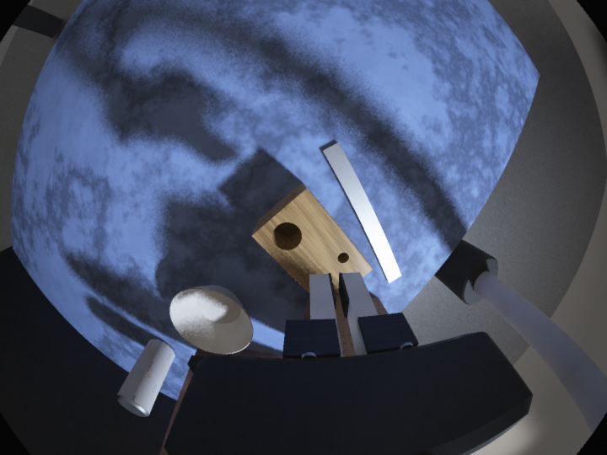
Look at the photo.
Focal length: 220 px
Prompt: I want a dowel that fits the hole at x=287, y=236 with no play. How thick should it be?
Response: ~2.5 cm

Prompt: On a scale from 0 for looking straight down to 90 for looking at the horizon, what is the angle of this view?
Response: ~17 deg

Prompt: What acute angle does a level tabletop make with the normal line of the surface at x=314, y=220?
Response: ~90 deg

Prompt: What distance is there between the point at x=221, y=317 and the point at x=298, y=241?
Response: ~16.8 cm

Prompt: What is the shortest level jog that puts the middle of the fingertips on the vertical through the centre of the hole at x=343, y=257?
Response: ~2.3 cm

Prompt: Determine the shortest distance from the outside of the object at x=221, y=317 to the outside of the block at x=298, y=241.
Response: ~7.1 cm

